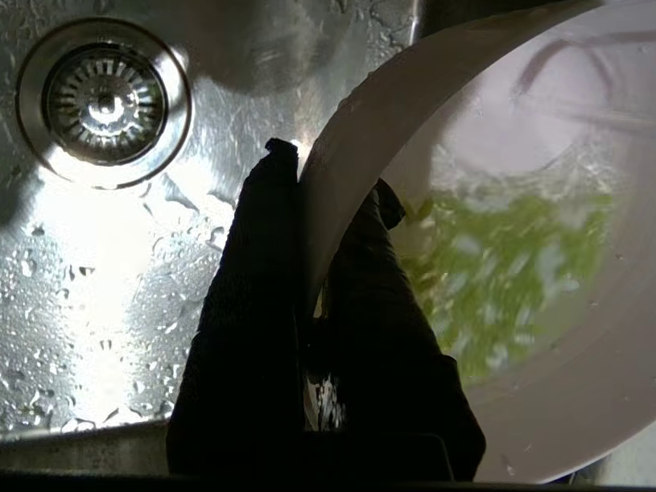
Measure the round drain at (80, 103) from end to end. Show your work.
Actual size ≈ 12.1 cm
Edge pixels: (17, 103), (189, 103)
Size in pixels = 189 − 17 = 172 px
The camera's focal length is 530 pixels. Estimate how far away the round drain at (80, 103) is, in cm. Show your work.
Depth = focal length × actual size ÷ size in pixels = 530 × 12.1 ÷ 172 = 37.3 cm
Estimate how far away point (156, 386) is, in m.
0.458
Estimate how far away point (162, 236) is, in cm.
42.0
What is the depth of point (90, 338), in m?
0.430
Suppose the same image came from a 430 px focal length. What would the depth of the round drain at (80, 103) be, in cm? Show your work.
Depth = focal length × actual size ÷ size in pixels = 430 × 12.1 ÷ 172 = 30.2 cm
